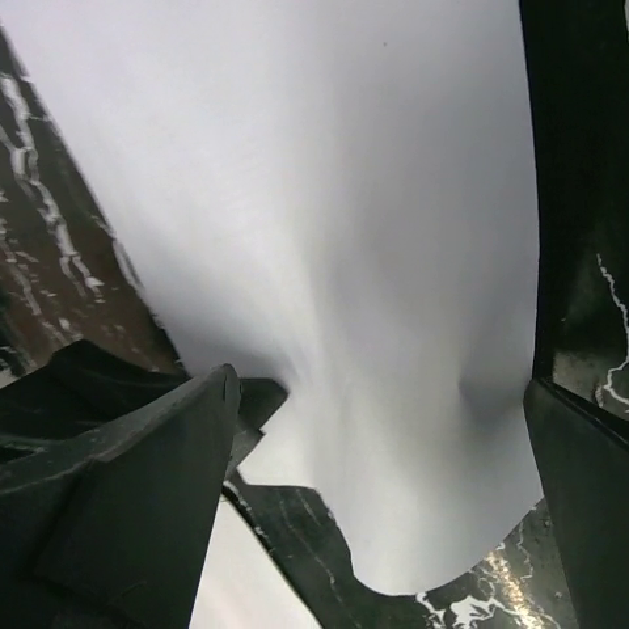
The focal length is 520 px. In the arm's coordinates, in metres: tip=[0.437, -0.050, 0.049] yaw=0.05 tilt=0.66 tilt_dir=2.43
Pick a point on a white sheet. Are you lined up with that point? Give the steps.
White sheet: at (308, 171)
Spot straight below the gripper: (416, 349)
Gap right in the picture ≈ -0.046 m
Gap up in the picture ≈ 0.052 m
Picture right, in the arm's axes = (cos(yaw), sin(yaw)) = (cos(0.05), sin(0.05)) = (0.999, 0.050)
Picture up, in the arm's axes = (-sin(yaw), cos(yaw)) = (-0.050, 0.999)
Move = gap right × picture right + gap up × picture up = -0.046 × (0.999, 0.050) + 0.052 × (-0.050, 0.999) = (-0.049, 0.050) m
New position = tip + move = (0.437, -0.050) + (-0.049, 0.050) = (0.388, 0.000) m
Length of the move = √((-0.049)² + 0.050²) = 0.070 m
Lined up (within 0.02 m)? 0.070 ≥ 0.02, so no
